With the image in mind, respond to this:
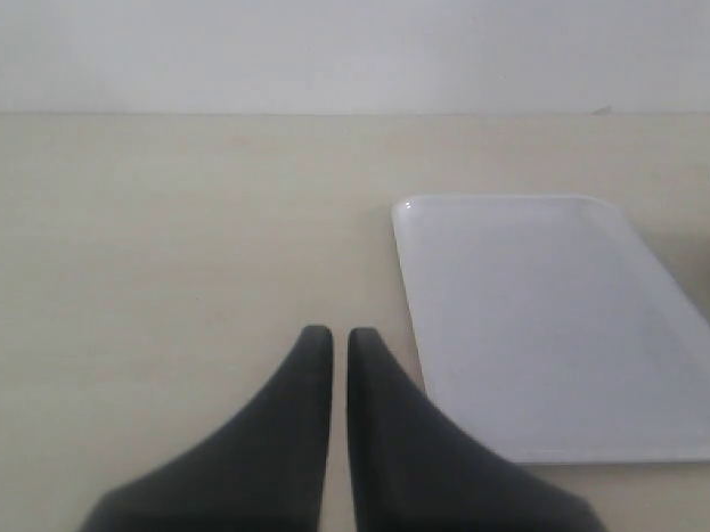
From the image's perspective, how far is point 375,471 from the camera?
0.216 feet

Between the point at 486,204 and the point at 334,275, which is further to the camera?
the point at 486,204

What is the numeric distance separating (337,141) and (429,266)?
0.23m

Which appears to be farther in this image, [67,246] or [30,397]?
[67,246]

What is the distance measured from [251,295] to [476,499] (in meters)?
0.35

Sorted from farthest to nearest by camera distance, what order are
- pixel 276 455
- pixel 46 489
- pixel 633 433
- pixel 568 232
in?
pixel 568 232 > pixel 633 433 > pixel 46 489 > pixel 276 455

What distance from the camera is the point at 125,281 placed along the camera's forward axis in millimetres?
406

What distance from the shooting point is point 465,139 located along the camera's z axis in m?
0.61

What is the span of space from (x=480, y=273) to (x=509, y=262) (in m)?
0.03

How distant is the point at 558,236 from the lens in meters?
0.47

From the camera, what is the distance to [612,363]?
361 millimetres

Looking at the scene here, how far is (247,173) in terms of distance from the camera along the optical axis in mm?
537

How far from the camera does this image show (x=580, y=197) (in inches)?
20.17

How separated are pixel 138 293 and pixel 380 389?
0.34 metres

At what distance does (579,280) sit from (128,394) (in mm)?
320

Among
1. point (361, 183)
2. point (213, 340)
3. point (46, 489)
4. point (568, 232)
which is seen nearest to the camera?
point (46, 489)

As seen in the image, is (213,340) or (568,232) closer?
(213,340)

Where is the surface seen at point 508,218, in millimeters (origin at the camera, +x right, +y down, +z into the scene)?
(134, -42, 489)

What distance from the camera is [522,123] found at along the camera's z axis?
652mm

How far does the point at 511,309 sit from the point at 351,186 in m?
0.20

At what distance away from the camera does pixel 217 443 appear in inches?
2.82

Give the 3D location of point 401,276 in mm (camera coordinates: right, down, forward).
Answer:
(35, 8, 422)

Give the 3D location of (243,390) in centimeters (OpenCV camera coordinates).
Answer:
(-6.6, 7.3, 33.4)
